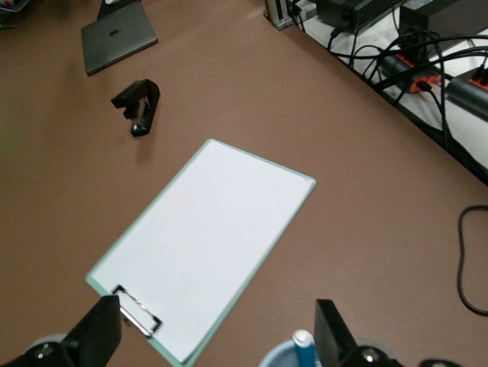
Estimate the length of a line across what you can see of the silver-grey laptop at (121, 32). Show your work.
True size ~ 21.2 cm
Edges: (83, 52), (148, 20)
Size in pixels = sqrt((148 - 83)**2 + (52 - 20)**2) = 72 px
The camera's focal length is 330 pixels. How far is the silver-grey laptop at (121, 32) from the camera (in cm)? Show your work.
Depth = focal length * true size / size in pixels = 330 * 21.2 / 72 = 97.2 cm
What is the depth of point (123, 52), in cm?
88.7
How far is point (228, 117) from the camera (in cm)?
63.0
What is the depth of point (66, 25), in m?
1.17
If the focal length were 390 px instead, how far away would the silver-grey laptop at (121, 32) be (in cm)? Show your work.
Depth = focal length * true size / size in pixels = 390 * 21.2 / 72 = 114.8 cm
